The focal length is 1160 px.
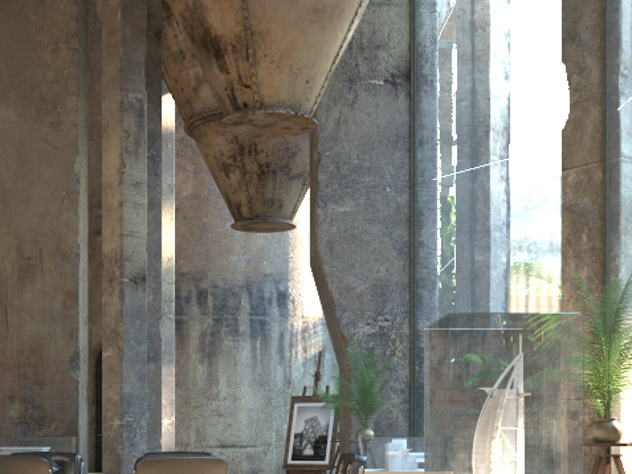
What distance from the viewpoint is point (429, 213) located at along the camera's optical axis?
26268 mm

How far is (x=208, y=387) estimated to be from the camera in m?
18.3

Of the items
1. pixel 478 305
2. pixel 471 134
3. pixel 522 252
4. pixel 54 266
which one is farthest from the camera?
pixel 471 134

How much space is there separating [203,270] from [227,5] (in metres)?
9.32

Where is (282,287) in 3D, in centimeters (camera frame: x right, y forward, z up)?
(-53, 1896, -83)

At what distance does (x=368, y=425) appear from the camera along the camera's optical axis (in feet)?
37.6

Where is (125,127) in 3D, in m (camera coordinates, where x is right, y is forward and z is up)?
(-1.84, 11.46, 1.03)

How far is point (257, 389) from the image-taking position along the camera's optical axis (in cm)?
1849

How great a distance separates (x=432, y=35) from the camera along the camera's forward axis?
1090 inches

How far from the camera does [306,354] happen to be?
1905 centimetres

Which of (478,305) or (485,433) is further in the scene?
(485,433)

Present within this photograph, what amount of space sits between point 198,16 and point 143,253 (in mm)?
2553

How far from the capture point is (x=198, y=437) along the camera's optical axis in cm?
1820

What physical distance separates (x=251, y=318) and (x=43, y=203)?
691 centimetres

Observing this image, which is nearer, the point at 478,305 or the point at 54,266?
the point at 54,266

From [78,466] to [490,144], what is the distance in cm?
2015

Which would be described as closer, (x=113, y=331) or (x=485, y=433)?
(x=113, y=331)

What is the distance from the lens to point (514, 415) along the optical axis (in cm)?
3387

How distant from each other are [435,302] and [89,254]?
28.9ft

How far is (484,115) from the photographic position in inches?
1125

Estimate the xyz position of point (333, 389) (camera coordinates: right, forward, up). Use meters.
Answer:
(0.30, 19.43, -2.55)

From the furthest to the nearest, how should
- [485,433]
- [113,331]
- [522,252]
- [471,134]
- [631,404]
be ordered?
[471,134], [522,252], [485,433], [631,404], [113,331]

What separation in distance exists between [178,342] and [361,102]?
24.9ft
